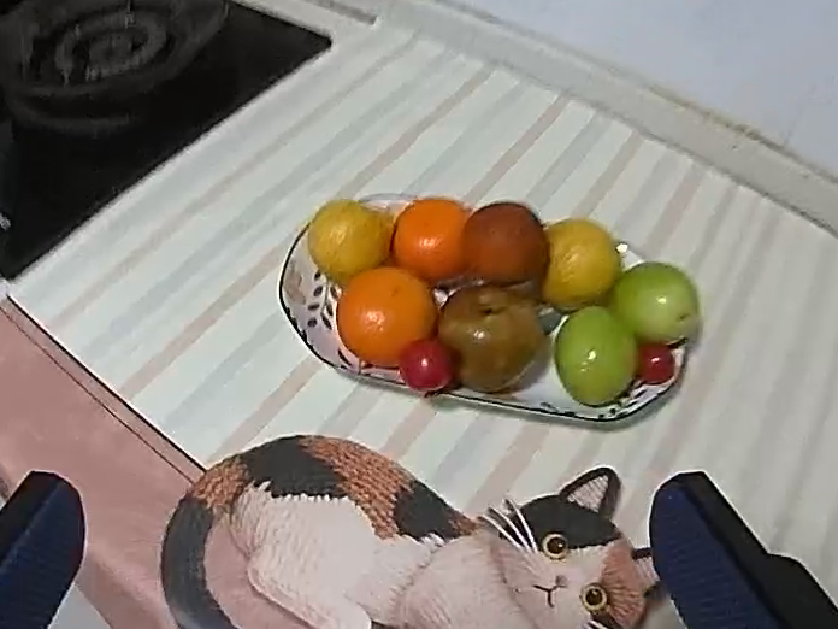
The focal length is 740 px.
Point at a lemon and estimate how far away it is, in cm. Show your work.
Location: (347, 239)
Edges: (340, 284), (356, 202)
Size in the image = sqrt((356 - 340)^2 + (284 - 202)^2) = 84 px
True size: about 5.4 cm
Distance = focal length * true size / size in the image = 740 * 5.4 / 84 = 47.6 cm
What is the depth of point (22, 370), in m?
0.48
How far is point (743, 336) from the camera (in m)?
0.50
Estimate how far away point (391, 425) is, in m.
0.46
